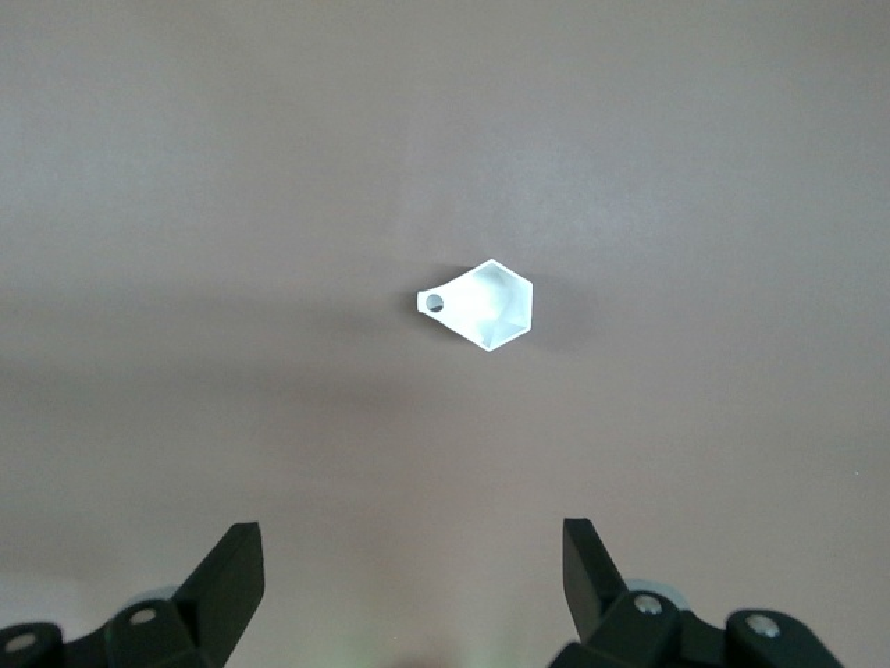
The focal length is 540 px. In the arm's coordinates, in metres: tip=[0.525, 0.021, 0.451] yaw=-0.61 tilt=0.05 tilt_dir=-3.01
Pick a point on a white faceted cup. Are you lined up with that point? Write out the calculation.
White faceted cup: pixel (483, 308)
Where the gripper would land: (450, 330)
Gap right in the picture ≈ 0.036 m
Gap up in the picture ≈ 0.023 m
Picture right, in the arm's axes = (cos(yaw), sin(yaw)) = (cos(-0.61), sin(-0.61)) = (0.820, -0.573)
Picture up, in the arm's axes = (-sin(yaw), cos(yaw)) = (0.573, 0.820)
Move = gap right · picture right + gap up · picture up = 0.036 · (0.820, -0.573) + 0.023 · (0.573, 0.820) = (0.043, -0.002) m
Goal = tip + move = (0.525, 0.021) + (0.043, -0.002) = (0.568, 0.019) m
Distance to move = √(0.043² + (-0.002)²) = 0.043 m
Lined up (within 0.02 m)? 0.043 ≥ 0.02, so no
